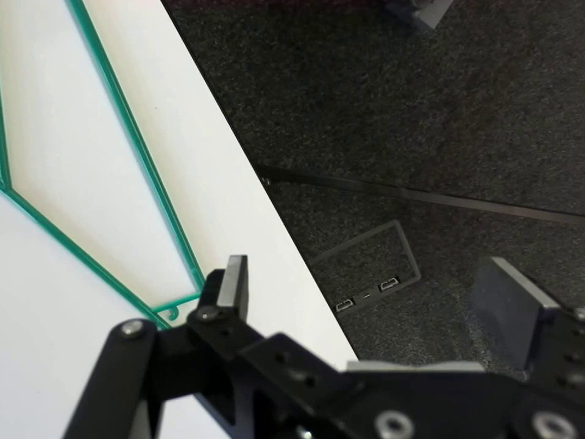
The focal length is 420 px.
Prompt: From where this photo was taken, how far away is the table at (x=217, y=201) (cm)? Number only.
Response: 36.5

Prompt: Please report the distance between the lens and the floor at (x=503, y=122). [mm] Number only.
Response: 1164

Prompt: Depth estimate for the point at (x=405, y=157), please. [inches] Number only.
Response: 45.5

